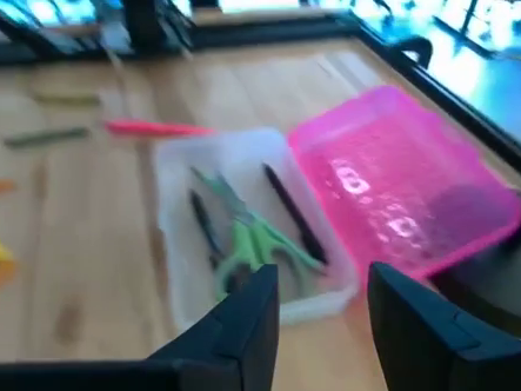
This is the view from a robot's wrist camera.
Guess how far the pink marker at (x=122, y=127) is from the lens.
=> 446 millimeters
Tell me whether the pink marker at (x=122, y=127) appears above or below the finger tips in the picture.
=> above
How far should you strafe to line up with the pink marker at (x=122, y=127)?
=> 204 millimeters to the left
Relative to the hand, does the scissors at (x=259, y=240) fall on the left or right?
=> left
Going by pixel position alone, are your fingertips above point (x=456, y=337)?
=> yes
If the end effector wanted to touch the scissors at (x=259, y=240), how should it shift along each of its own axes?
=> 34 millimeters to the left, 81 millimeters down, 201 millimeters forward
